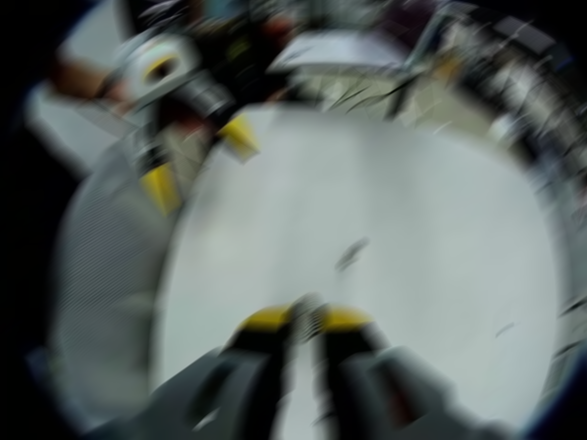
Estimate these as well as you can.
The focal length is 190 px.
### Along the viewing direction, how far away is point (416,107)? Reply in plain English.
It's roughly 171.0 cm from the lens.

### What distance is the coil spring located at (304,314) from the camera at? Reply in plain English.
Roughly 10.9 cm.

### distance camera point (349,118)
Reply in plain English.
It's roughly 37.6 cm from the lens.

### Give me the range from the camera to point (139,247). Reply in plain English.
The camera is 22.2 cm from point (139,247).

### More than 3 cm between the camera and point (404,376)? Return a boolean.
True

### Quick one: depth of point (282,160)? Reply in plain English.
Depth: 31.9 cm.

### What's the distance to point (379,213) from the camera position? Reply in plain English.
26.9 cm or so.

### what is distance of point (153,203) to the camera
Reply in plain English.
Estimated at 24.3 cm.

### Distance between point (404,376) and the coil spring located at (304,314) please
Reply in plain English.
Estimated: 7.4 cm.

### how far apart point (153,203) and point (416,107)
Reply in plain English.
Estimated: 256.7 cm.

